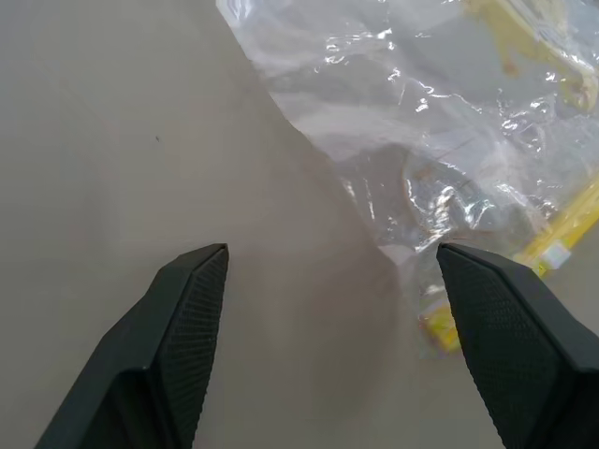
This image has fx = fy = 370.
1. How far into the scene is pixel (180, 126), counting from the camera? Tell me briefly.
Roughly 10.6cm from the viewpoint.
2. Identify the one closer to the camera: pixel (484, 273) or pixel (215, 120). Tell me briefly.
Going with pixel (484, 273).
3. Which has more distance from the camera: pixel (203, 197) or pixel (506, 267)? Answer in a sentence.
That would be pixel (203, 197).
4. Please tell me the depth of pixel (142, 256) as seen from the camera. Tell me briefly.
Approximately 9.6cm.
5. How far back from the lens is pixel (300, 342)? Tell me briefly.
Roughly 9.9cm from the viewpoint.
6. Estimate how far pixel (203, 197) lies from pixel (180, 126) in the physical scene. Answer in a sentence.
It comes to 2.2cm.
